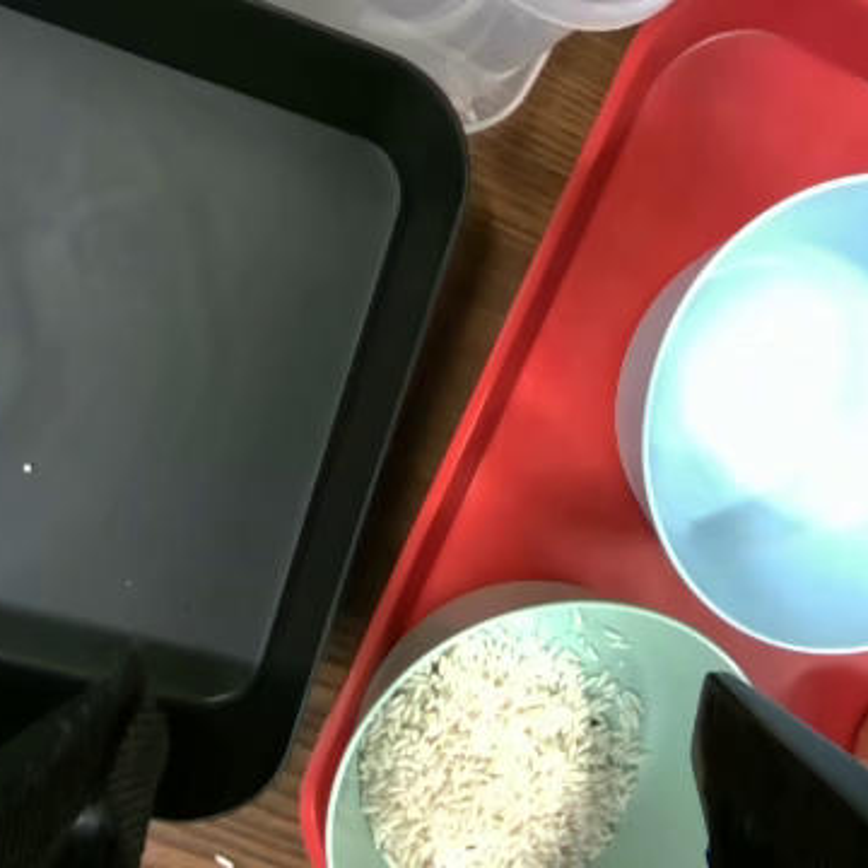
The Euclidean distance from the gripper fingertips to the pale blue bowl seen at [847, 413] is 0.20 m.
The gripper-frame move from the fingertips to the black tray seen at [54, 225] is 0.10 m left, 0.03 m up and 0.13 m forward.
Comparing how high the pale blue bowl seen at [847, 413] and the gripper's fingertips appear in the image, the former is higher.
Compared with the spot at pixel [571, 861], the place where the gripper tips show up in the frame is higher.
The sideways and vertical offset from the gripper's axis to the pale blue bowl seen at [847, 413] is 0.13 m right and 0.03 m down.
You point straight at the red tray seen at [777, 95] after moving 0.10 m right and 0.06 m up.
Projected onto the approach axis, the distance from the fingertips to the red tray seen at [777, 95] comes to 0.17 m.
